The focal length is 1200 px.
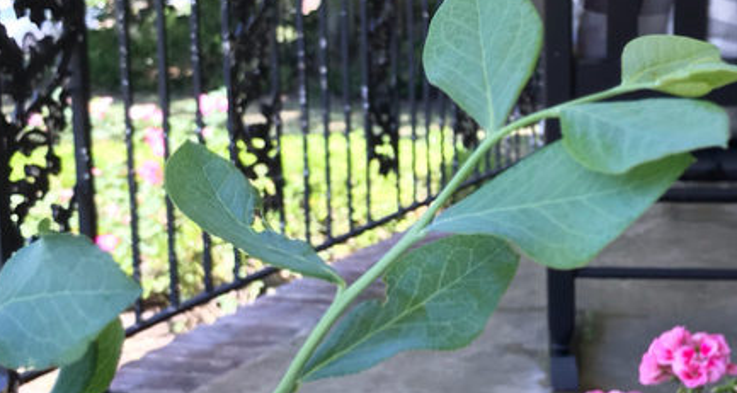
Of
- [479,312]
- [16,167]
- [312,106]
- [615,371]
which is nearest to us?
[479,312]

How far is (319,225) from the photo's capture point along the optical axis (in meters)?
4.56

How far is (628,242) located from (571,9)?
1.41 m

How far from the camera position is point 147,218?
4.26 m

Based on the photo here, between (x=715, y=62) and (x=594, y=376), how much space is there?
68.1 inches

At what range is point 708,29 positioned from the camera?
198 centimetres

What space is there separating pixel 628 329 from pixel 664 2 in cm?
67

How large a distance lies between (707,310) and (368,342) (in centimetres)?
217

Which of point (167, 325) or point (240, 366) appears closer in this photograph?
point (240, 366)

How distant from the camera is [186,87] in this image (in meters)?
11.7

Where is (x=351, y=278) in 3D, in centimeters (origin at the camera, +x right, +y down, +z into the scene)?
(-4, 19, 286)

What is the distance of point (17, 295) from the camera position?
37 centimetres

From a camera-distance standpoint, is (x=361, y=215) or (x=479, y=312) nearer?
(x=479, y=312)

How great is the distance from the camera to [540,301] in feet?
8.55

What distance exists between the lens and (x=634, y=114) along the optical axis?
334mm

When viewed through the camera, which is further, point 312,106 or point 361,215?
point 312,106

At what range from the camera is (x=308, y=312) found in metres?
2.60

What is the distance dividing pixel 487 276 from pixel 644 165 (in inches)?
3.7

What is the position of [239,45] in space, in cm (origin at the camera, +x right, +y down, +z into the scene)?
(-27, -31, 251)

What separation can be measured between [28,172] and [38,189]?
31 millimetres

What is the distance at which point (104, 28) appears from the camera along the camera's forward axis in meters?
12.9

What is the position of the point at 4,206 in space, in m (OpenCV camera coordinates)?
(-0.51, 0.01, 1.72)

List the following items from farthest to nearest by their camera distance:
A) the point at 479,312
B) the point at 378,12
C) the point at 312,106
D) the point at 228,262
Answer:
the point at 312,106 > the point at 228,262 > the point at 378,12 > the point at 479,312
